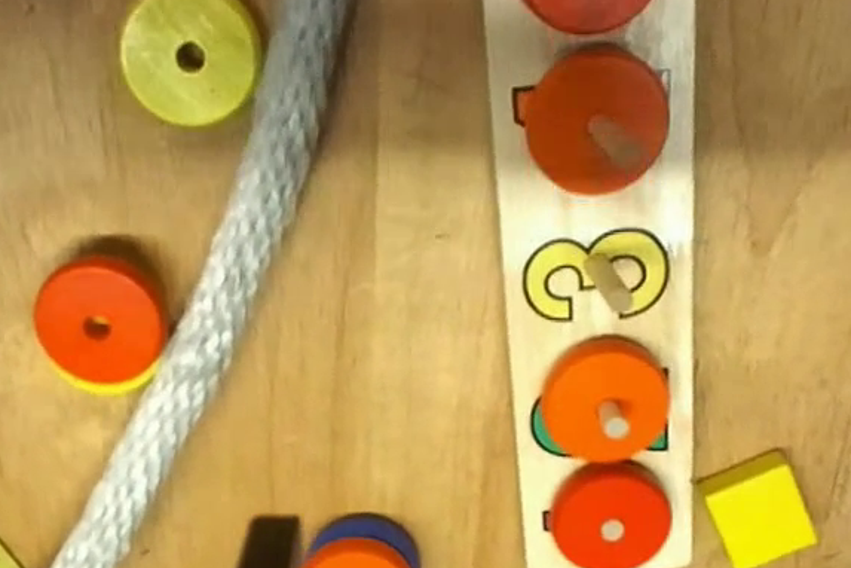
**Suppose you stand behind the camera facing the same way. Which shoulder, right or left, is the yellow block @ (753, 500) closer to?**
right

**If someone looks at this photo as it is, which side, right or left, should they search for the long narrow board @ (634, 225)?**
right

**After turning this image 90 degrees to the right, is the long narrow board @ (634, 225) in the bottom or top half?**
bottom

